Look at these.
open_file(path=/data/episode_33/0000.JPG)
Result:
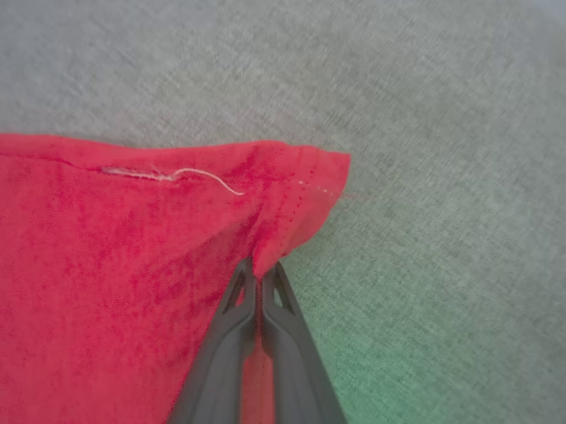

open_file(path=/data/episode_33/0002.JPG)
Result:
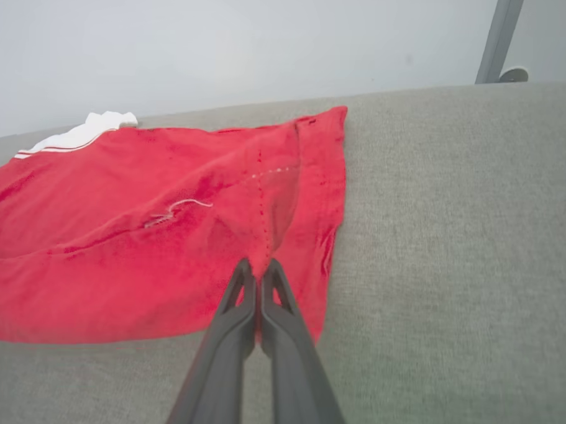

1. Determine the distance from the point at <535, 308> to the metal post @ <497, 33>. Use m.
0.444m
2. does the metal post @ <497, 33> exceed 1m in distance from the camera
no
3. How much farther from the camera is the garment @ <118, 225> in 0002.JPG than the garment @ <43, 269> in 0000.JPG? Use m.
0.141m
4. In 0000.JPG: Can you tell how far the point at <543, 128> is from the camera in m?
0.135m
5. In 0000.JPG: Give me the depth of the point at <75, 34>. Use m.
0.111m
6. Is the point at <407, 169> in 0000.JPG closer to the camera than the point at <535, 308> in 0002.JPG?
yes
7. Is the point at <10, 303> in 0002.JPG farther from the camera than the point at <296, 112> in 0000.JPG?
yes
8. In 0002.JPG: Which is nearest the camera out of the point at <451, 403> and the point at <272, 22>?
the point at <451, 403>
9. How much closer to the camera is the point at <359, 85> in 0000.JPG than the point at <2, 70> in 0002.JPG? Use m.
0.457m
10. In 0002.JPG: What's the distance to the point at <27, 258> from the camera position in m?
0.227m
